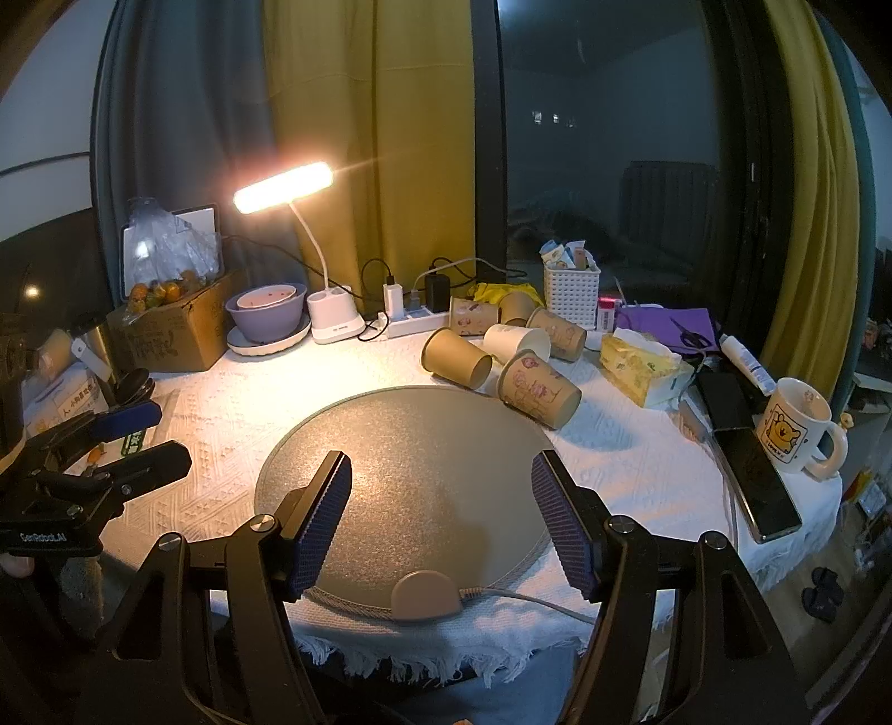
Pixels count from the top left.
Input: i wonder if the plain brown cup at pixel (456,357) is wider than 3.5 centimetres
(Y/N)
Output: Y
Input: Work out how long the plain brown cup at pixel (456,357) is. Reply in plain English.
Output: It's 9.4 centimetres long.
Input: Can you tell me which is farther away, the round grey mat at pixel (423,474) or the lit desk lamp at pixel (284,178)? Reply in plain English.
Output: The lit desk lamp.
Input: Who's farther from the camera here, the purple bowl at pixel (267,314) or the brown printed cup at pixel (538,387)? Reply in plain English.
Output: I think the purple bowl.
